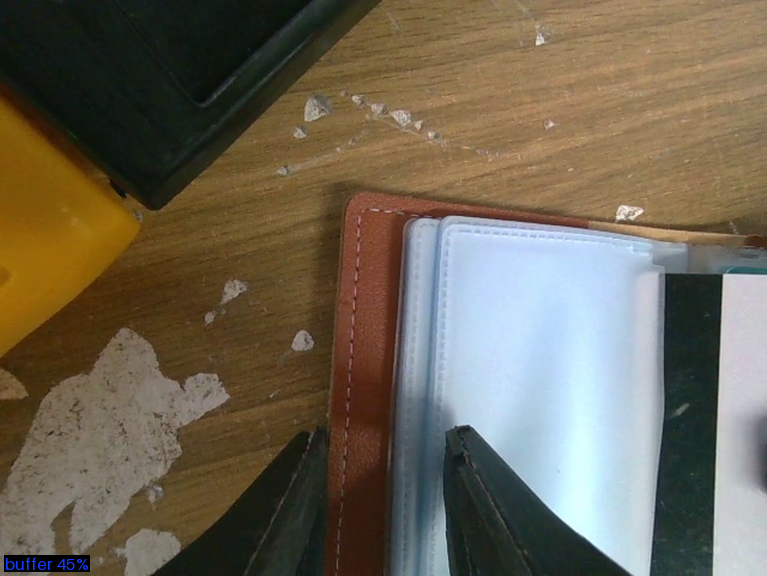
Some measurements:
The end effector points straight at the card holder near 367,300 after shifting 0cm to the left and 3cm up.
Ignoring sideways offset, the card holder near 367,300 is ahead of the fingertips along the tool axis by 2cm.
